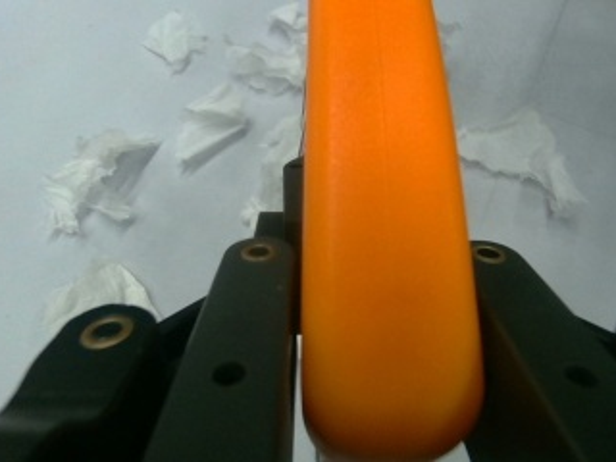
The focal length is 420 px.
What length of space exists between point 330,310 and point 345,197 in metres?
0.02

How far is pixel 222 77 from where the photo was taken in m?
0.27

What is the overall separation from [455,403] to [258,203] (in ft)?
0.56

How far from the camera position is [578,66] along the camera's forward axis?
0.863 ft

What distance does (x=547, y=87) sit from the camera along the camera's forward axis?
25.6 cm

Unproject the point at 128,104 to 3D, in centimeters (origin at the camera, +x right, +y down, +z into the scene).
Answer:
(-11.0, -7.8, 25.9)

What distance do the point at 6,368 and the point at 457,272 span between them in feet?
0.69

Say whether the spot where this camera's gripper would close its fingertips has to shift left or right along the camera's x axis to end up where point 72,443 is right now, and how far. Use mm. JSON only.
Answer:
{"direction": "left", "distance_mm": 36}

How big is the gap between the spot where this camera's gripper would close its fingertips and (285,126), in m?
0.13

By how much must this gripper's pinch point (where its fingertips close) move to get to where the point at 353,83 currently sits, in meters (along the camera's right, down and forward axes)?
(0.001, -0.025, -0.024)

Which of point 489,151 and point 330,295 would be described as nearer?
point 330,295

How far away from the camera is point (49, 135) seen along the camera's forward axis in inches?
9.85

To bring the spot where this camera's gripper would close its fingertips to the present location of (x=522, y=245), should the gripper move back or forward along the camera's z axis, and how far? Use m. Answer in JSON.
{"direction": "forward", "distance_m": 0.101}

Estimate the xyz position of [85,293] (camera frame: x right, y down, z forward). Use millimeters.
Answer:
(-108, 30, 205)

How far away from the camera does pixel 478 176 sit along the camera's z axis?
0.23m

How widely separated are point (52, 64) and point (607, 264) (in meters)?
0.35

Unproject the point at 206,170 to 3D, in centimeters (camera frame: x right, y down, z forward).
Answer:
(-5.6, -3.4, 23.5)

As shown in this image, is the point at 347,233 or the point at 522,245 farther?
the point at 522,245

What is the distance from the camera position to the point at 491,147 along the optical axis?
0.772 ft

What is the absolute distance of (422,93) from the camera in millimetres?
83

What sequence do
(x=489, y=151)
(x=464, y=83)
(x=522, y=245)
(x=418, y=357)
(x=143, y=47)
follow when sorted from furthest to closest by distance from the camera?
(x=143, y=47) → (x=464, y=83) → (x=489, y=151) → (x=522, y=245) → (x=418, y=357)

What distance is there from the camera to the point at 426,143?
0.08m

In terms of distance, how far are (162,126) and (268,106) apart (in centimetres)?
6.4

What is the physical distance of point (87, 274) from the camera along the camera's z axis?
0.688 ft

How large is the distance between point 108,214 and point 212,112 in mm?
81

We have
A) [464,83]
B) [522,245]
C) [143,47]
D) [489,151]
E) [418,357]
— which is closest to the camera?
[418,357]

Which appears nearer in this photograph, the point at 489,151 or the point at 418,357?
the point at 418,357
